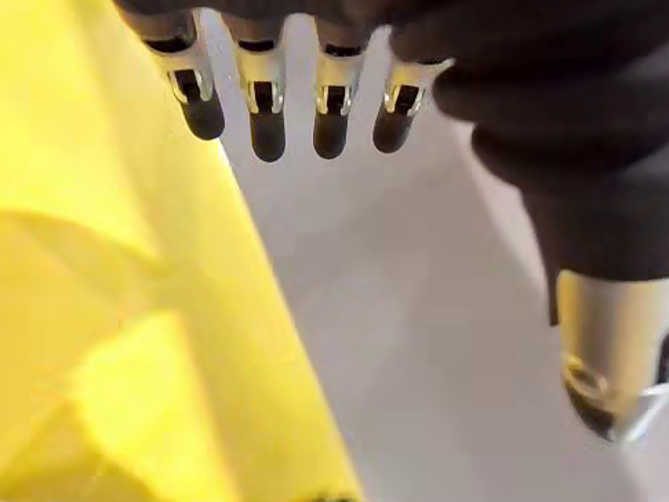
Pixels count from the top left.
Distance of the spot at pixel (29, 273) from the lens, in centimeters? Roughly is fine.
I'd estimate 14 cm.

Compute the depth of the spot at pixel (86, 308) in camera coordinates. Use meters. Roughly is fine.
That's 0.16 m.

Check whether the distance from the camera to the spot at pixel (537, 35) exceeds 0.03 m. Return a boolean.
true

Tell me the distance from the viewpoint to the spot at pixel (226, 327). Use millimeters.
Close to 252 mm.

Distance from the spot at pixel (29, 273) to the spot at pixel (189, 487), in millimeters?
Around 103 mm.

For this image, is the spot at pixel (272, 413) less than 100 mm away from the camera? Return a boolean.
false

